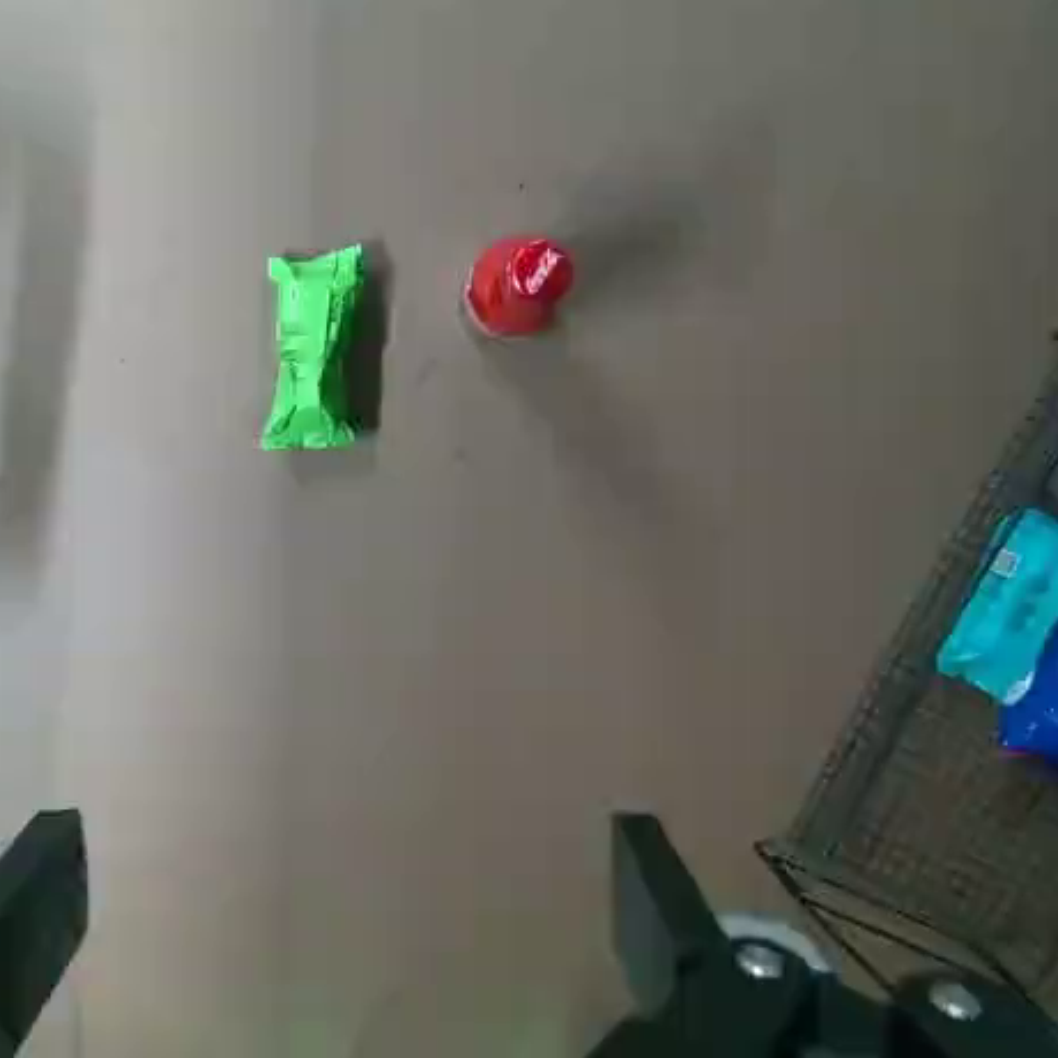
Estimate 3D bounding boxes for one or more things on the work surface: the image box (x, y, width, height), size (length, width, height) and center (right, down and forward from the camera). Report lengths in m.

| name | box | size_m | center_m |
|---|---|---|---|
| red bottle | [465, 237, 108, 101] | [0.046, 0.044, 0.144] | [-0.012, -0.130, 0.496] |
| green snack packet | [260, 244, 103, 207] | [0.123, 0.058, 0.026] | [-0.133, -0.112, 0.542] |

